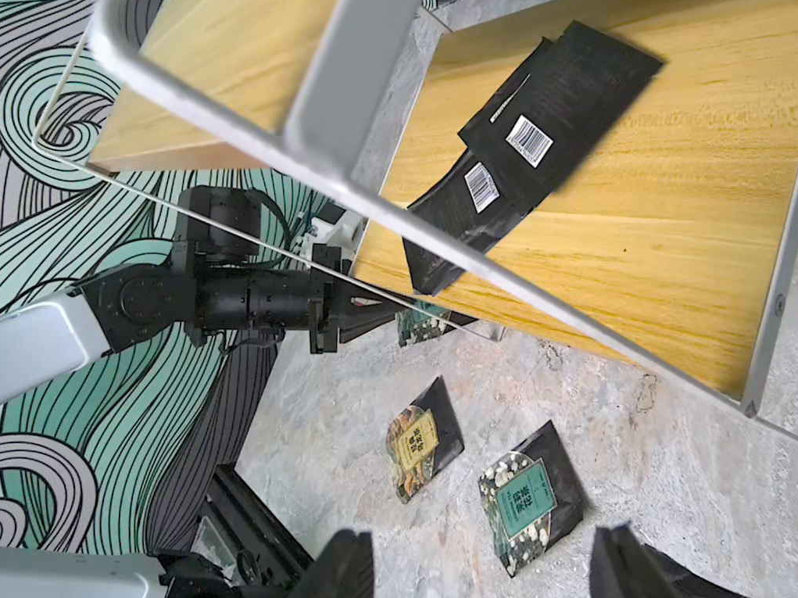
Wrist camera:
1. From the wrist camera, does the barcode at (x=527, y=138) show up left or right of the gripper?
Right
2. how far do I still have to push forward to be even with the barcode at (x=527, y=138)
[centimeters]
About 22.4 centimeters
